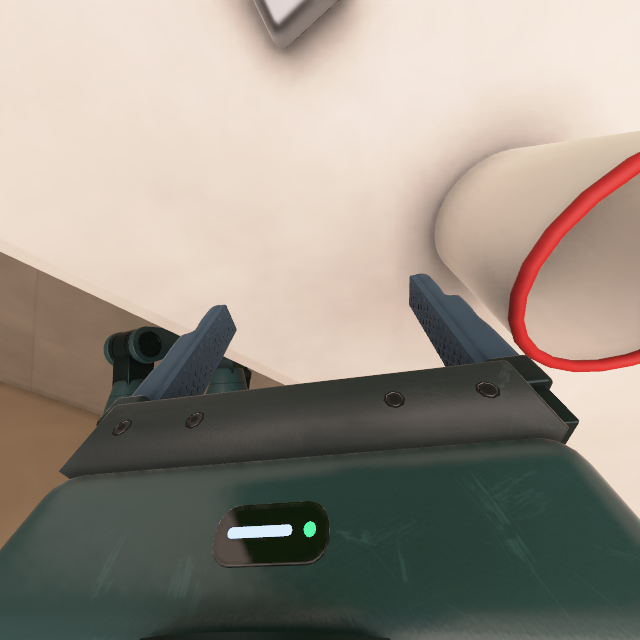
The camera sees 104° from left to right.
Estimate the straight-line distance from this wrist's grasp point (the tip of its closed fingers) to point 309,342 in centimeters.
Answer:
11.2

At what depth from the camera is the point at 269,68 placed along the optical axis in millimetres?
147

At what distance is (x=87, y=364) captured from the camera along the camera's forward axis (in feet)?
4.371

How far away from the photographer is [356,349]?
10.34 inches

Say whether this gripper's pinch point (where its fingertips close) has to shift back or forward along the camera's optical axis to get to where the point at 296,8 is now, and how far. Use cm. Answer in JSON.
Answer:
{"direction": "back", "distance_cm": 3.4}

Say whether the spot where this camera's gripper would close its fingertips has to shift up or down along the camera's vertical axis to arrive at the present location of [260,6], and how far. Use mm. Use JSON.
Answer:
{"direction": "up", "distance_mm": 142}

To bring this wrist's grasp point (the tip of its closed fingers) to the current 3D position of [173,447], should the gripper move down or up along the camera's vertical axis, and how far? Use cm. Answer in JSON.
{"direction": "down", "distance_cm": 3.9}

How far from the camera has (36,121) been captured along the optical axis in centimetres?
16.2

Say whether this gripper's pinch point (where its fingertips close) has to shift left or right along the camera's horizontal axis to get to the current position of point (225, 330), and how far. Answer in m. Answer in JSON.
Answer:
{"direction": "left", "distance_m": 0.054}

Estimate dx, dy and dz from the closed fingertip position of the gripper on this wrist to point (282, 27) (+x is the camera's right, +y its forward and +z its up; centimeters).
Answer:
(-1.7, -3.0, 13.6)

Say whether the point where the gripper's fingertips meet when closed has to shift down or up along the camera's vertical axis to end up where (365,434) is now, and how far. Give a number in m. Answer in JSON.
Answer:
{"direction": "down", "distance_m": 0.034}

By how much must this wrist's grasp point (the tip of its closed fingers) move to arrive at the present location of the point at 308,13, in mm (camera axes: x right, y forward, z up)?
(-4, -30, 143)

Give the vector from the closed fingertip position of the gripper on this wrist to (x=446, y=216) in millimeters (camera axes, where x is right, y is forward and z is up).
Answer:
(90, 18, 62)

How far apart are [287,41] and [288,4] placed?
0.016 meters

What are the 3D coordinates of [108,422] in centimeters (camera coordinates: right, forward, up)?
(-5.8, 6.8, -2.8)

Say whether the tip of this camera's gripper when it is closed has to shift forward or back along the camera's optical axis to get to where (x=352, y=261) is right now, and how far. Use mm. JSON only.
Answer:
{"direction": "forward", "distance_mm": 58}

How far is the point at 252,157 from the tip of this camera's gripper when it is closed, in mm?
114

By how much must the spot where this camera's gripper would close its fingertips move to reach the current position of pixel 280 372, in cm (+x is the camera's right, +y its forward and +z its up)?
(-4.4, 13.1, -7.0)

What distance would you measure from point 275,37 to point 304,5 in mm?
19

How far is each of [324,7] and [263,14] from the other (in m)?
0.032
